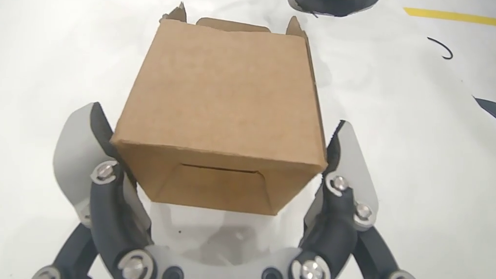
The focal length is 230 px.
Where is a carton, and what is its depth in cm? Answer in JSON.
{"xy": [224, 97], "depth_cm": 10.0}
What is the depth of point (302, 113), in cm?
9.9
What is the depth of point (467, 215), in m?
0.156
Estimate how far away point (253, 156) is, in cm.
8.7
